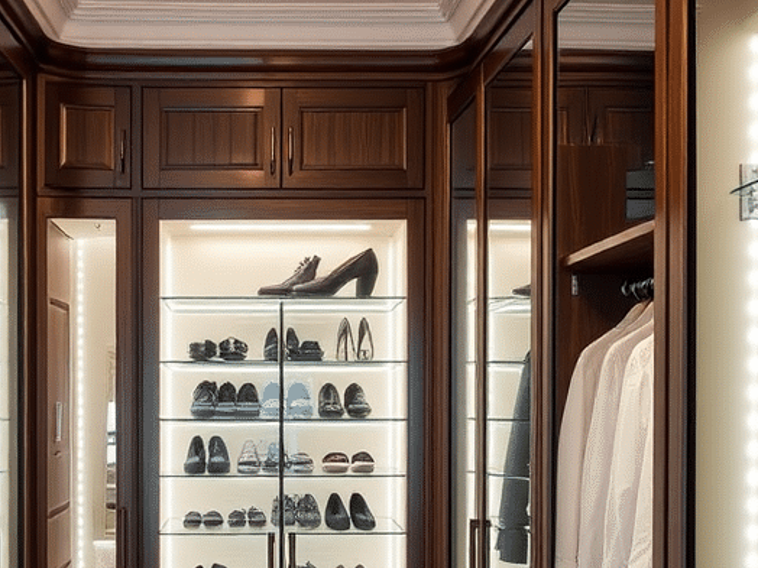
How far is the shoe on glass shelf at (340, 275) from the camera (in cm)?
404.7
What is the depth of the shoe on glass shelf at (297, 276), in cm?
408.2
